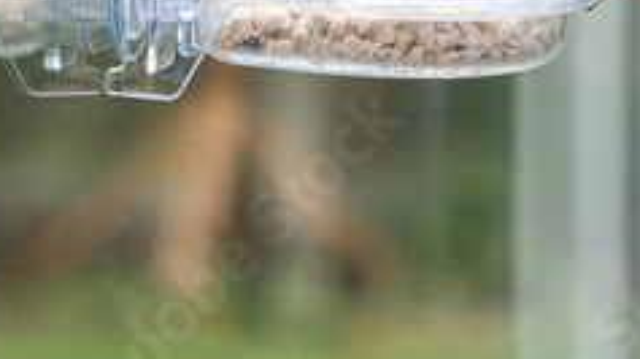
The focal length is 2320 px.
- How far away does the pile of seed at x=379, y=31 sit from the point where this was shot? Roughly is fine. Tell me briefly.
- Approximately 0.62 m.
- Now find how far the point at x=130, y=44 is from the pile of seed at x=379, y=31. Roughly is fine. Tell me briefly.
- Somewhere around 0.07 m.
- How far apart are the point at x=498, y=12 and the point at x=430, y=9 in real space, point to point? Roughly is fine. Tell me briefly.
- approx 0.02 m
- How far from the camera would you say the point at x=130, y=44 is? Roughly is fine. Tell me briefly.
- Maybe 0.65 m.
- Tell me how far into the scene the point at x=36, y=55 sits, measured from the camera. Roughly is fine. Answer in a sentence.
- It's about 0.66 m away.
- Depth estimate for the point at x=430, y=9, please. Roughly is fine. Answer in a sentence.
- It's about 0.61 m away.
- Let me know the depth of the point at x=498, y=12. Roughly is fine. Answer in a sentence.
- It's about 0.62 m away.
